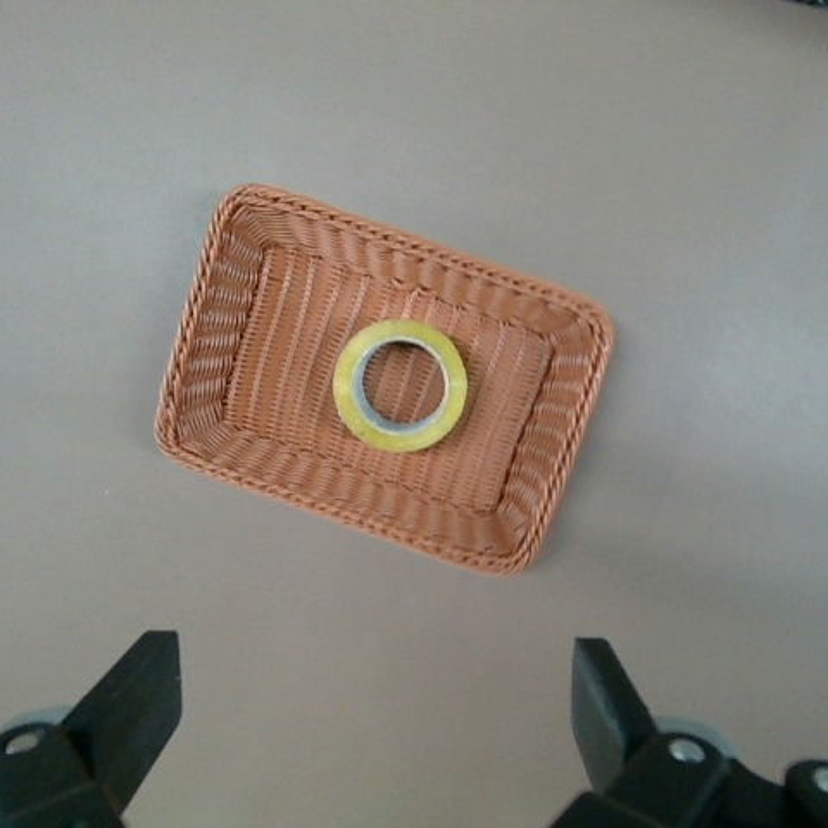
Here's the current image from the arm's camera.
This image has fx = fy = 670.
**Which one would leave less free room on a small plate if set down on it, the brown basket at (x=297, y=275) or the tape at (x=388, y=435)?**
the brown basket

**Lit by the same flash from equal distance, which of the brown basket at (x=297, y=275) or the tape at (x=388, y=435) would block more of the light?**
the brown basket

